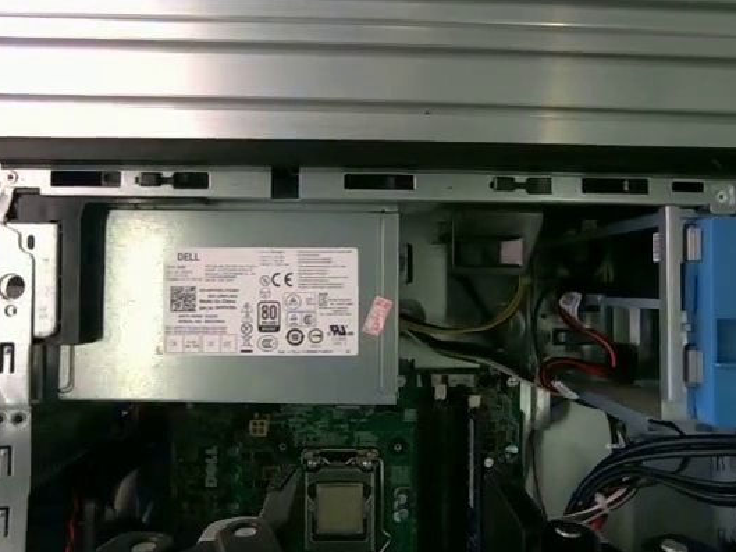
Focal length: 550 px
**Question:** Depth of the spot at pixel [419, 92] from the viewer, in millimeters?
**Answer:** 381 millimeters

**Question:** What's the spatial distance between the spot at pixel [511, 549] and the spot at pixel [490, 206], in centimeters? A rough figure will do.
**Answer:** 13 centimeters

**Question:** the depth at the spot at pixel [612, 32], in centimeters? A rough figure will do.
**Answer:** 39 centimeters

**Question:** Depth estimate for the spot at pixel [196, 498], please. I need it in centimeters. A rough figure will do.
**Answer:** 35 centimeters

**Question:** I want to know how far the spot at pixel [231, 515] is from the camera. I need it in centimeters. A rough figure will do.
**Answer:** 35 centimeters

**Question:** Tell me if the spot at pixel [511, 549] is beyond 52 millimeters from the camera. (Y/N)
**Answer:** Y

